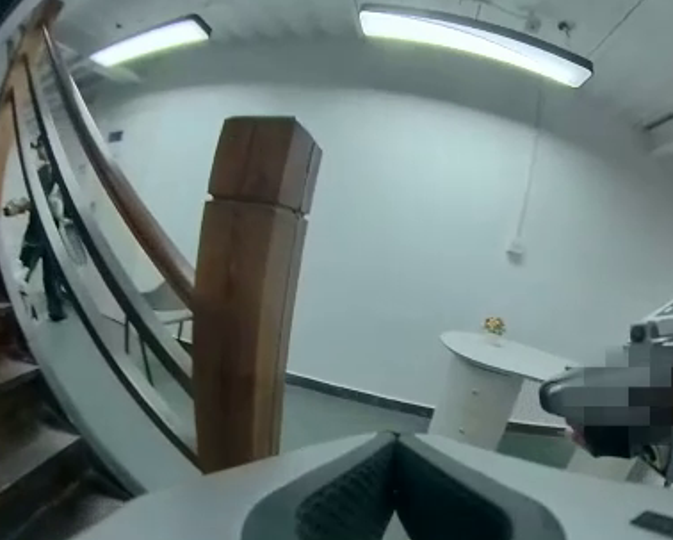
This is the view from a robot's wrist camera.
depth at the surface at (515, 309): 1.52 m
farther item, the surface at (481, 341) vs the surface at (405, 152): the surface at (405, 152)
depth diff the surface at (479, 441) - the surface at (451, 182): -0.60 m
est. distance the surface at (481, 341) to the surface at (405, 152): 1.29 m
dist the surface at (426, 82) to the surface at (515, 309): 1.69 m
